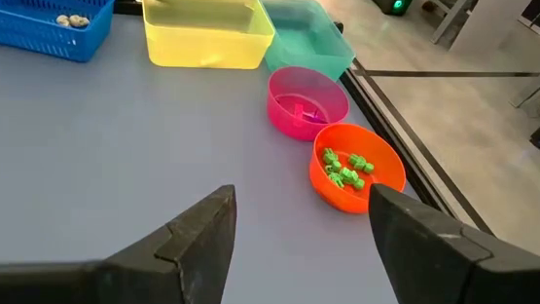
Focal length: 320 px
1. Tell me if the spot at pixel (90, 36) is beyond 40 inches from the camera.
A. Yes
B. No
B
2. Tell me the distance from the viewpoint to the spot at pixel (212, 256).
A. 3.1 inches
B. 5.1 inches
A
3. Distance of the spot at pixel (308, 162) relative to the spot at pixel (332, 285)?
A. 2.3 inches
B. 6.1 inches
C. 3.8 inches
B
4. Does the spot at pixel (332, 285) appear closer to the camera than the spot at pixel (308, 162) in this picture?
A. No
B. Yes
B
